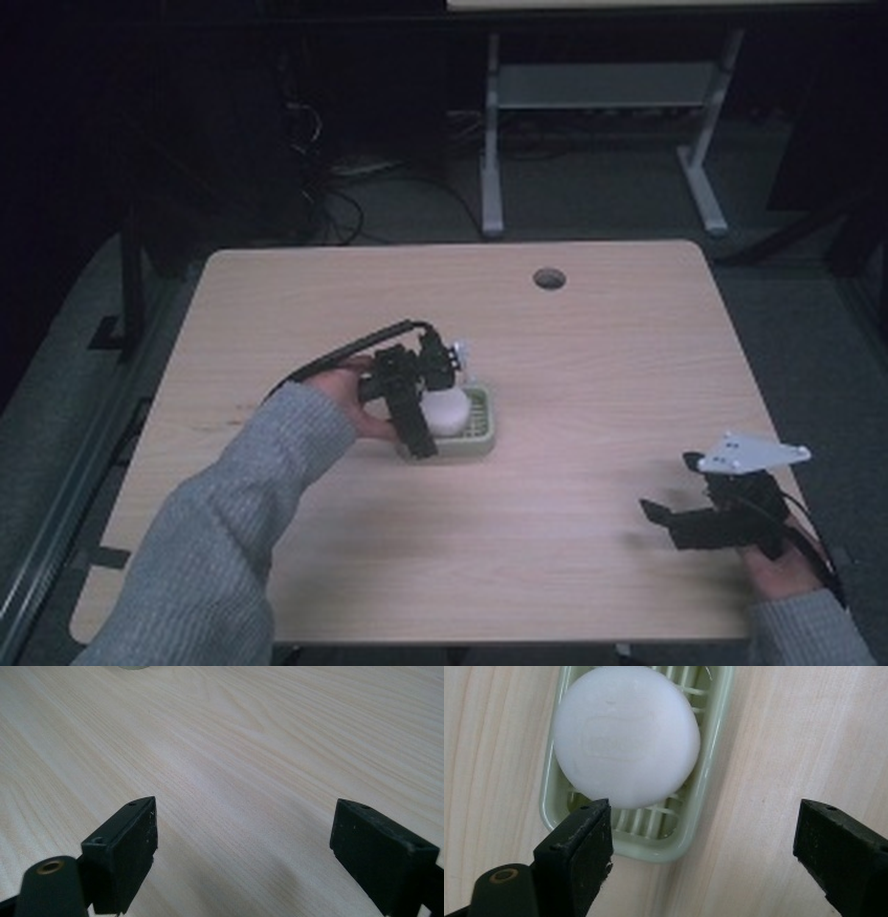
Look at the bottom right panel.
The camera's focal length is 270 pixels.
Estimate the distance between the camera and the table seen at (x=818, y=726). Measure in cm. Digits only.
15.5
What is the distance between the camera and the soap seen at (x=626, y=735) (cm)? Digits only.
11.5
Which would the camera see as farther away: the surface at (x=484, y=805) or the surface at (x=678, y=834)?
surface at (x=484, y=805)
please estimate depth for the surface at (x=619, y=735)
Measure in cm. Digits only.
11.6
